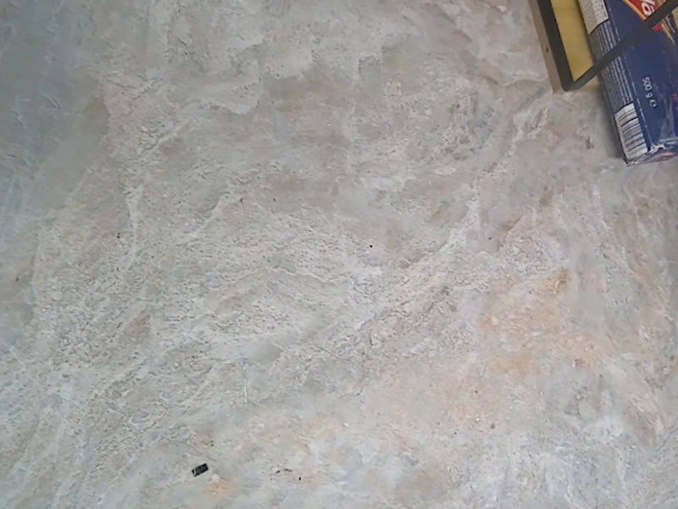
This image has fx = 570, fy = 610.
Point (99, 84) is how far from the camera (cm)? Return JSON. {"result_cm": 37.2}
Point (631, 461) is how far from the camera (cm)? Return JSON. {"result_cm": 41.2}
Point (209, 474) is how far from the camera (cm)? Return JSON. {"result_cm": 34.1}
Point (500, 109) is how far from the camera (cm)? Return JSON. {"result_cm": 44.9}
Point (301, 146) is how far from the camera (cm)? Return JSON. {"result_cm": 39.8}
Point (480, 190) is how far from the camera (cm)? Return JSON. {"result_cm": 42.8}
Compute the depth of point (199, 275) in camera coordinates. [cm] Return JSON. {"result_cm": 36.3}
